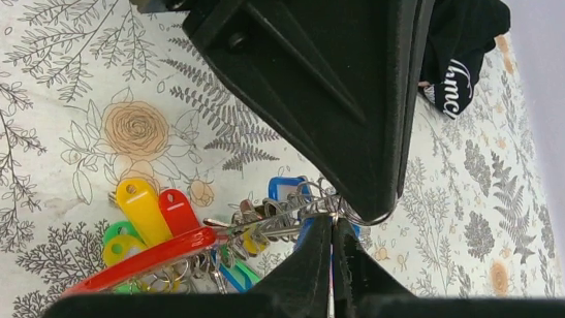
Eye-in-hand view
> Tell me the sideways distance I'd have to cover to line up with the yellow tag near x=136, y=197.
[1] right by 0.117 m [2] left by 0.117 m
2
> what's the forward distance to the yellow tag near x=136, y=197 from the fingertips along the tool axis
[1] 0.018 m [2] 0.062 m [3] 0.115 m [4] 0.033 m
2
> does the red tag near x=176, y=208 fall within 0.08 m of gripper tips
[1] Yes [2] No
2
